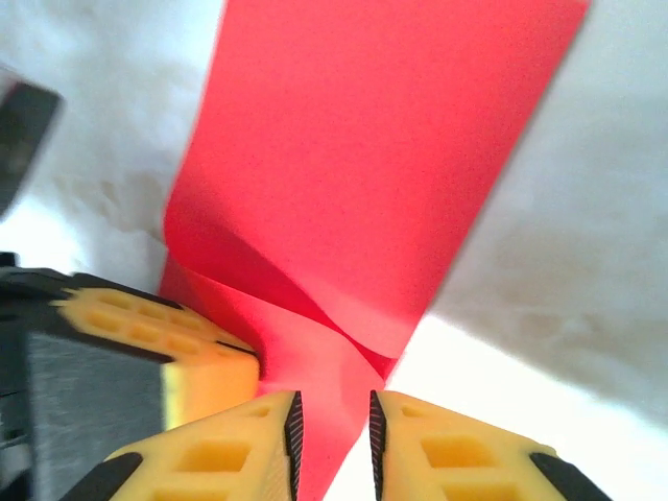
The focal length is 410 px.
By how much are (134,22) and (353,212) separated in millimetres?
111

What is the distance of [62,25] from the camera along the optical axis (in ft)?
0.553

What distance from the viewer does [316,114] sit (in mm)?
121

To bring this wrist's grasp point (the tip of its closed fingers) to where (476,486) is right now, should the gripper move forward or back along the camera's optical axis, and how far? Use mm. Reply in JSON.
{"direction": "back", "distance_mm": 36}

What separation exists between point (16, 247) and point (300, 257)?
0.605 feet

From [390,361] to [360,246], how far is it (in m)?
0.036

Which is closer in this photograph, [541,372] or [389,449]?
[389,449]

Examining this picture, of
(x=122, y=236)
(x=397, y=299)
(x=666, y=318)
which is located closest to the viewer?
(x=666, y=318)

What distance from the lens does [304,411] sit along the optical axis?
0.472 ft

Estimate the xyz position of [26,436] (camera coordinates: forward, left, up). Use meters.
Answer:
(0.109, 0.083, -0.049)

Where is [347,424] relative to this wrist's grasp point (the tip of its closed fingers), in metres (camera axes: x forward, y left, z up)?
(0.043, -0.004, -0.021)

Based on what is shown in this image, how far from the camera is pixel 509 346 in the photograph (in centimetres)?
10.7

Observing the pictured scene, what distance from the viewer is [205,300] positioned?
157 mm

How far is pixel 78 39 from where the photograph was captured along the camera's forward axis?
0.542 feet

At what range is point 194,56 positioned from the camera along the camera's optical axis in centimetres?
13.8

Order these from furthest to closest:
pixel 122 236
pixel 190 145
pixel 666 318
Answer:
pixel 122 236, pixel 190 145, pixel 666 318

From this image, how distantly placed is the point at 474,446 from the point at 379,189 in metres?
0.070

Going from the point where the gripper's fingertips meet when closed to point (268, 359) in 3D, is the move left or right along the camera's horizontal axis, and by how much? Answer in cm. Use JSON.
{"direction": "left", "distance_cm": 2.4}

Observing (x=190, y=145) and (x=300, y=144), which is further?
(x=190, y=145)

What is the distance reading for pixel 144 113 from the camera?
6.10 inches

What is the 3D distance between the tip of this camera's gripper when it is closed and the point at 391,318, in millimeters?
36

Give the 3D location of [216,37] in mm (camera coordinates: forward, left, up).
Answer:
(133, 38, 71)

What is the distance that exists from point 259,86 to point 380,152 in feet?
0.152

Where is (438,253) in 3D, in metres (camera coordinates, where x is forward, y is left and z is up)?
(0.111, -0.028, 0.001)

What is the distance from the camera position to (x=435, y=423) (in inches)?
2.87

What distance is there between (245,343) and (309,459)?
4.7cm

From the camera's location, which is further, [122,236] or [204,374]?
[122,236]
